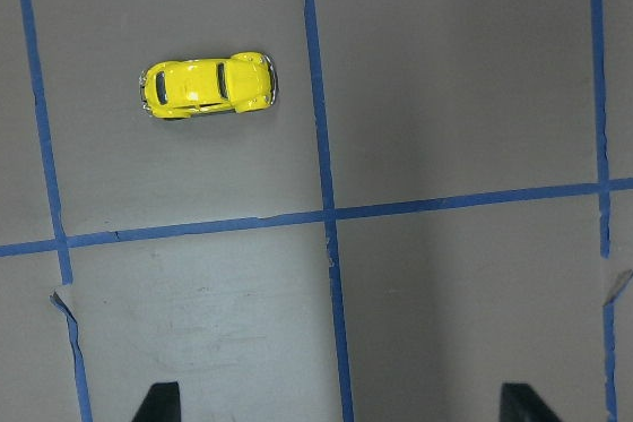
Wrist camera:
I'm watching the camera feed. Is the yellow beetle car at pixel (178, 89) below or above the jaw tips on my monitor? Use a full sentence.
The yellow beetle car at pixel (178, 89) appears above the jaw tips in the picture.
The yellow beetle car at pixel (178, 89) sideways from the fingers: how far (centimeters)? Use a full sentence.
To be in line with the yellow beetle car at pixel (178, 89), the fingertips should slide 10.9 cm left.
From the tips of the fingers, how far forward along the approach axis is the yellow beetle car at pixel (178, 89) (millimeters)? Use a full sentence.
The gripper's remaining advance to be level with the yellow beetle car at pixel (178, 89) is 280 mm.
